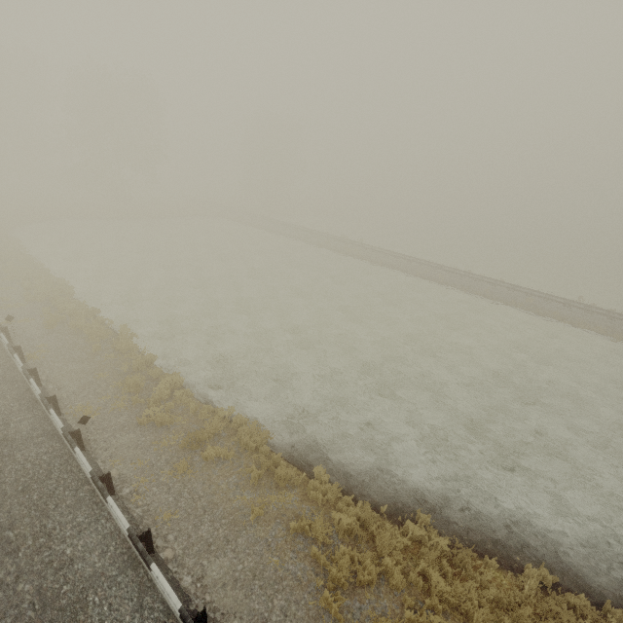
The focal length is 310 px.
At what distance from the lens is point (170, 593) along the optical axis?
5.76m

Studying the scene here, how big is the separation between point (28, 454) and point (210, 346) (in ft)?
27.1

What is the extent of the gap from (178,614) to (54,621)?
2.38 metres

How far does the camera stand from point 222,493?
863 cm

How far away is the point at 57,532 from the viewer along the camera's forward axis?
7105 mm

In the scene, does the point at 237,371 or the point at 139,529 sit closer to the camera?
the point at 139,529

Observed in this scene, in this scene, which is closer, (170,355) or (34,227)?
(170,355)

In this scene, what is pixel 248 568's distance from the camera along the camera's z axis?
23.4 ft

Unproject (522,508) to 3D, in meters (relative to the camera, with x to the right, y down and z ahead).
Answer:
(6.56, 6.14, 9.70)

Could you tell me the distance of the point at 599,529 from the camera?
941 cm

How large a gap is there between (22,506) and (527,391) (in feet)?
64.6

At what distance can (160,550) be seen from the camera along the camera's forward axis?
7180 mm

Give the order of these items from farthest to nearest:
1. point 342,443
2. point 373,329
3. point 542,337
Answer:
1. point 542,337
2. point 373,329
3. point 342,443

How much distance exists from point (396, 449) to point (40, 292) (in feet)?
67.1

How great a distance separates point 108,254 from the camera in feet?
90.5

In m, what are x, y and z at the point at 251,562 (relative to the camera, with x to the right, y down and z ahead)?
(-1.39, 5.82, 7.23)

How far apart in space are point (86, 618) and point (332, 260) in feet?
107

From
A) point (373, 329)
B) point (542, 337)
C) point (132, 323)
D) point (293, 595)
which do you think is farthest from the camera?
point (542, 337)

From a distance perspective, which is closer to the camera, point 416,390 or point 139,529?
point 139,529
